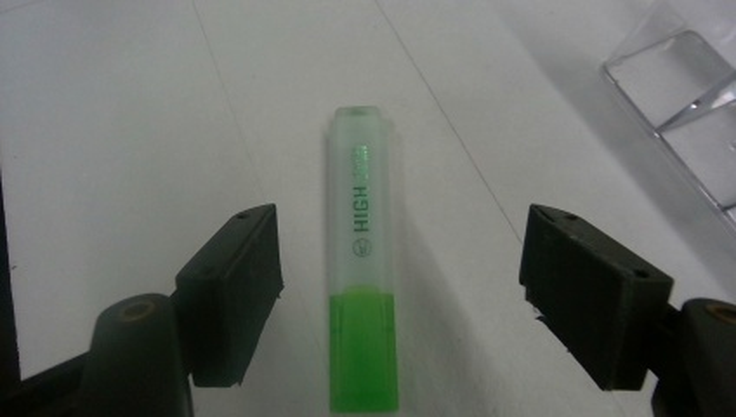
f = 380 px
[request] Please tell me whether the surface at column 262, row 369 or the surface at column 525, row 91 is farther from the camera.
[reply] surface at column 525, row 91
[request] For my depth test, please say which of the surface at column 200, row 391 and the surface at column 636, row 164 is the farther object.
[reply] surface at column 636, row 164
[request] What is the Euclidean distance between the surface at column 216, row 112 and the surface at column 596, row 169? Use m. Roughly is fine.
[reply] 0.18
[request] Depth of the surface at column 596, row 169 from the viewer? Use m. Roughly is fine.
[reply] 0.17
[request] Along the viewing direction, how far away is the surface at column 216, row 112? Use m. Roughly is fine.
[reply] 0.18
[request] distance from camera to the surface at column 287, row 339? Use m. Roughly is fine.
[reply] 0.15
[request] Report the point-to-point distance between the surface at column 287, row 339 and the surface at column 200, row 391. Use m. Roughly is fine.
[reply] 0.03
